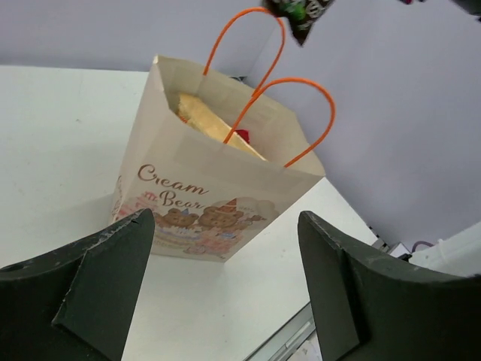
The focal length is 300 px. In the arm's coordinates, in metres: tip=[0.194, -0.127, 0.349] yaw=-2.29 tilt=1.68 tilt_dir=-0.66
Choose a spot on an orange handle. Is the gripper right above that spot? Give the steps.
Orange handle: pixel (296, 158)
Spot straight below the gripper: below the picture
Offset right in the picture ≈ 0.128 m
Offset up in the picture ≈ 0.198 m
Picture right, in the arm's axes = (cos(yaw), sin(yaw)) = (cos(-2.29), sin(-2.29)) = (-0.659, -0.752)
Picture up, in the arm's axes = (-sin(yaw), cos(yaw)) = (0.752, -0.659)
Move = offset right × picture right + offset up × picture up = 0.128 × (-0.659, -0.752) + 0.198 × (0.752, -0.659) = (0.065, -0.227) m
Target = tip + move = (0.194, -0.127) + (0.065, -0.227) = (0.259, -0.354) m
Length of the move = √(0.065² + (-0.227)²) = 0.236 m
Lined up (within 0.02 m)? 0.236 ≥ 0.02, so no
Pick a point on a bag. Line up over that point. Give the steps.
Bag: pixel (213, 195)
Spot straight below the gripper: below the picture
Offset right in the picture ≈ 0.046 m
Offset up in the picture ≈ 0.160 m
Picture right, in the arm's axes = (cos(yaw), sin(yaw)) = (cos(-2.29), sin(-2.29)) = (-0.659, -0.752)
Picture up, in the arm's axes = (-sin(yaw), cos(yaw)) = (0.752, -0.659)
Move = offset right × picture right + offset up × picture up = 0.046 × (-0.659, -0.752) + 0.160 × (0.752, -0.659) = (0.090, -0.140) m
Target = tip + move = (0.194, -0.127) + (0.090, -0.140) = (0.284, -0.267) m
Length of the move = √(0.090² + (-0.140)²) = 0.166 m
Already lined up (within 0.02 m)? 0.166 ≥ 0.02, so no
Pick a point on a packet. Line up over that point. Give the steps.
Packet: pixel (303, 13)
Spot straight below the gripper: below the picture
Offset right in the picture ≈ 0.036 m
Offset up in the picture ≈ 0.195 m
Picture right, in the arm's axes = (cos(yaw), sin(yaw)) = (cos(-2.29), sin(-2.29)) = (-0.659, -0.752)
Picture up, in the arm's axes = (-sin(yaw), cos(yaw)) = (0.752, -0.659)
Move = offset right × picture right + offset up × picture up = 0.036 × (-0.659, -0.752) + 0.195 × (0.752, -0.659) = (0.123, -0.156) m
Target = tip + move = (0.194, -0.127) + (0.123, -0.156) = (0.317, -0.283) m
Length of the move = √(0.123² + (-0.156)²) = 0.199 m
Already lined up (within 0.02 m)? 0.199 ≥ 0.02, so no
